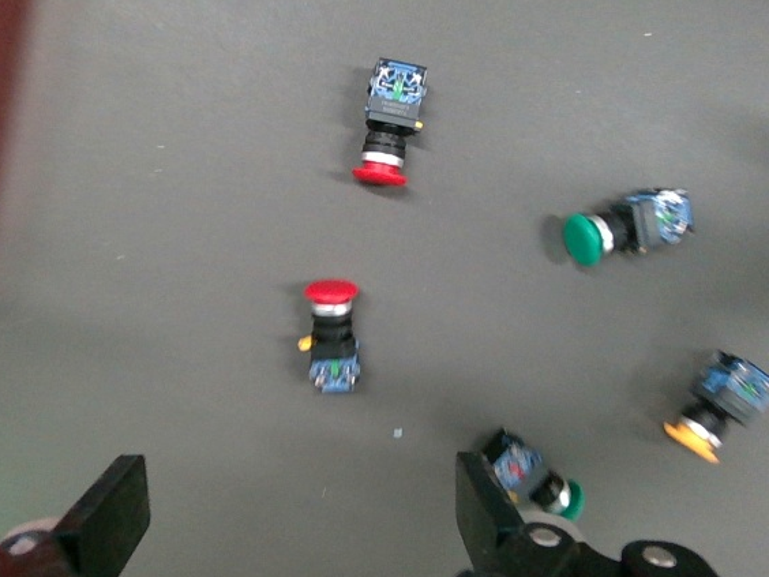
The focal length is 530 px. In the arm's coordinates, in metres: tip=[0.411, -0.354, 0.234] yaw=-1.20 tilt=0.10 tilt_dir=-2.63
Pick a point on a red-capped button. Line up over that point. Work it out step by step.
Red-capped button: pixel (325, 292)
Where the gripper would land: (317, 320)
Error right in the image ≈ 0.006 m
Error up in the image ≈ 0.020 m
Image right, in the arm's axes = (cos(yaw), sin(yaw)) = (cos(-1.20), sin(-1.20)) = (0.362, -0.932)
Image up, in the arm's axes = (-sin(yaw), cos(yaw)) = (0.932, 0.362)
Move = error right × image right + error up × image up = 0.006 × (0.362, -0.932) + 0.020 × (0.932, 0.362) = (0.021, 0.002) m
Target = tip + move = (0.411, -0.354) + (0.021, 0.002) = (0.432, -0.352) m
Distance to move = √(0.021² + 0.002²) = 0.021 m
Lined up already (within 0.02 m)? 0.021 ≥ 0.02, so no
